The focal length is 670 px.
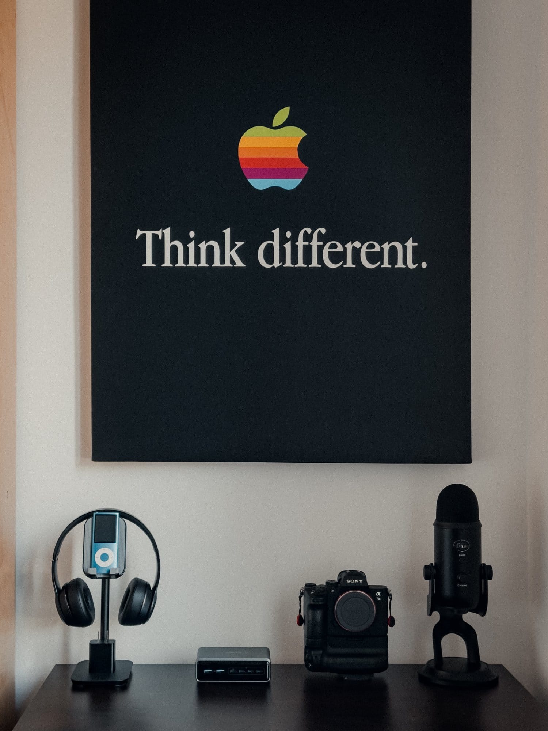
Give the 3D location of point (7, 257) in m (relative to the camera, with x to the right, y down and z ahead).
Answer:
(-0.60, -0.24, 1.52)

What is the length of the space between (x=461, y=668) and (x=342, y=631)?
0.26 m

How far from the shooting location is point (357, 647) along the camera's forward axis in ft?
4.63

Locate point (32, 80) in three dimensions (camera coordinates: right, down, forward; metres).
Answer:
(-0.57, -0.68, 1.60)

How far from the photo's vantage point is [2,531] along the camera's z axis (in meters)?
1.47

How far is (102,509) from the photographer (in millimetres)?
1493

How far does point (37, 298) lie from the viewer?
5.23 ft

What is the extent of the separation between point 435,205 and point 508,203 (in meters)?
0.18

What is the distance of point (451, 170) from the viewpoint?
1.57 metres

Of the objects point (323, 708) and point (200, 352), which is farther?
point (200, 352)

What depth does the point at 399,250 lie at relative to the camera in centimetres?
157

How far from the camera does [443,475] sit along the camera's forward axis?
158 cm

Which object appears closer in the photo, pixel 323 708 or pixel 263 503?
pixel 323 708

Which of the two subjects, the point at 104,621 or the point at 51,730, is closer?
the point at 51,730

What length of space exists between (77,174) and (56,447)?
2.14ft

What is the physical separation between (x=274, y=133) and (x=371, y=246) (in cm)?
35

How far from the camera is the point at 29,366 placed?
62.6 inches

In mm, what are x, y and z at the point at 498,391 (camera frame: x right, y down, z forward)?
(530, 61, 1592)

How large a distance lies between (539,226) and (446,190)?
229 mm

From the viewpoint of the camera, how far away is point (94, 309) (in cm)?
156

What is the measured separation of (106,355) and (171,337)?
0.52ft
